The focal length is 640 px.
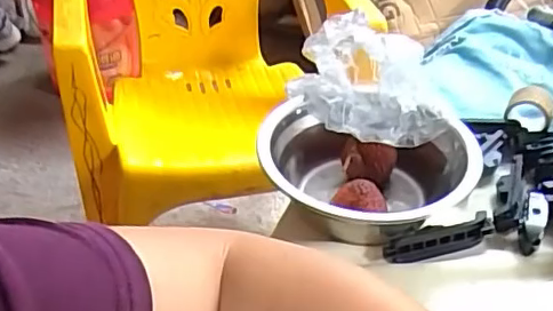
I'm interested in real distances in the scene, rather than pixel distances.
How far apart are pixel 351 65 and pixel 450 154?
9.2cm

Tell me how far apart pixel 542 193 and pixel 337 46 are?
6.67 inches

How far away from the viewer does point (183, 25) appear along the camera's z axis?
1.478m

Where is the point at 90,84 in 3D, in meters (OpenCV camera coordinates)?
(-0.309, -0.118, 1.073)

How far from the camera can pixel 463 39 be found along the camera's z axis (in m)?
0.604

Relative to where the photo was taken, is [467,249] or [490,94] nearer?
[467,249]

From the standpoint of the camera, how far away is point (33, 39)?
7.972ft

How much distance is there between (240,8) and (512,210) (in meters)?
1.165

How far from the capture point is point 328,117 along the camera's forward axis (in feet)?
1.415

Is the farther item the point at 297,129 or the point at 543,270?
the point at 297,129

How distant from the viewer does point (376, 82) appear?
446 mm

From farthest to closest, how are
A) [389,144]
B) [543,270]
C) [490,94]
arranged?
1. [490,94]
2. [389,144]
3. [543,270]

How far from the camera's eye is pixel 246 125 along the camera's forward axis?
140.8cm

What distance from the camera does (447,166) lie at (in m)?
0.432

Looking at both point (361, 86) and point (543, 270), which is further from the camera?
point (361, 86)

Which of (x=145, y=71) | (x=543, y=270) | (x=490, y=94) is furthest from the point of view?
(x=145, y=71)

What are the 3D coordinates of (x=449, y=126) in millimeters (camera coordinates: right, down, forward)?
(115, -19, 423)

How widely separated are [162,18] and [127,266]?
49.84 inches

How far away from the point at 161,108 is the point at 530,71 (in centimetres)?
99.8

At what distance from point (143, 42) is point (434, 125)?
1132 millimetres

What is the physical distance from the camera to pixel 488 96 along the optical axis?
547 millimetres

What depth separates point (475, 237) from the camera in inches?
15.67

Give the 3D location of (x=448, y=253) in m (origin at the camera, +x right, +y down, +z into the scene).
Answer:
(0.108, 0.061, 0.393)
